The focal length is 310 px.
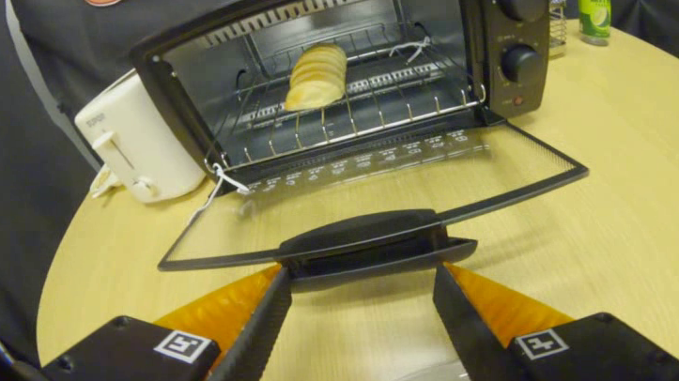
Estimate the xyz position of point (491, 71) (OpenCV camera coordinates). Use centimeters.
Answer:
(12.1, -10.7, 20.6)

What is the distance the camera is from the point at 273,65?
0.376 m

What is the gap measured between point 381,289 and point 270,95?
0.268 metres

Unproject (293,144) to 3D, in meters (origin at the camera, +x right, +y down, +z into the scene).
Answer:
(-0.042, -0.047, 0.271)

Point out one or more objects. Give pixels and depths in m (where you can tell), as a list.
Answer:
- door handle [376,240]: 0.138 m
- bread [316,77]
- toaster oven [356,64]: 0.352 m

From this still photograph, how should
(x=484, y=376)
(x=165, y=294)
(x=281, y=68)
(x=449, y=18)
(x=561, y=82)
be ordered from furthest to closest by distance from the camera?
(x=281, y=68)
(x=561, y=82)
(x=165, y=294)
(x=449, y=18)
(x=484, y=376)

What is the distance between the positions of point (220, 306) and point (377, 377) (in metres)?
0.105

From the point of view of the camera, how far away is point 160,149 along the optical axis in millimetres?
268

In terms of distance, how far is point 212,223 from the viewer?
0.276 m

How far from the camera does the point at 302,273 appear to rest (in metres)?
0.153

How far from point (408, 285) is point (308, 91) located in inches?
6.84

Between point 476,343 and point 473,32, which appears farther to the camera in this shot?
point 473,32

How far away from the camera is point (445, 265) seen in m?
0.140

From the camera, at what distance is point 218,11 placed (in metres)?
0.153

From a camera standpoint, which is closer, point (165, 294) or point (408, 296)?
point (408, 296)

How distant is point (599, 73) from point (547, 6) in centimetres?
22.0

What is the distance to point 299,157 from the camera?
268 mm

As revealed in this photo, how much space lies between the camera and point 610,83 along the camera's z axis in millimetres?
252
